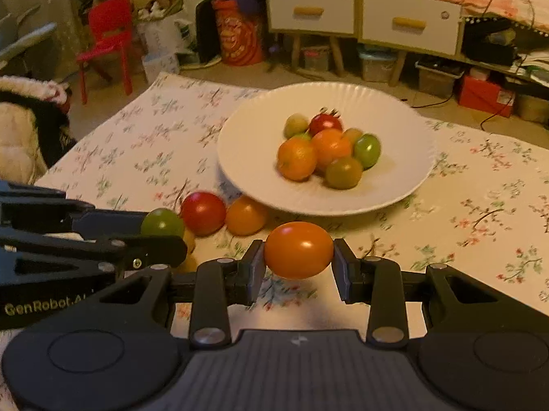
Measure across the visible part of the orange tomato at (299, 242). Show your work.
Actual size ~ 2.8 cm
Opposite edges: (299, 221), (299, 279)
Size in pixels = 279 - 221 = 58 px
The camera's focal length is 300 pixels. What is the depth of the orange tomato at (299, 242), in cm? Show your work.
Distance = focal length * actual size / size in pixels = 300 * 2.8 / 58 = 14.5 cm
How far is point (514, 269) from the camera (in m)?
0.194
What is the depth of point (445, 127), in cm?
34.3
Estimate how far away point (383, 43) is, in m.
1.014
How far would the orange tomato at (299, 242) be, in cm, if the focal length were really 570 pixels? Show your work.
Distance = focal length * actual size / size in pixels = 570 * 2.8 / 58 = 27.5 cm
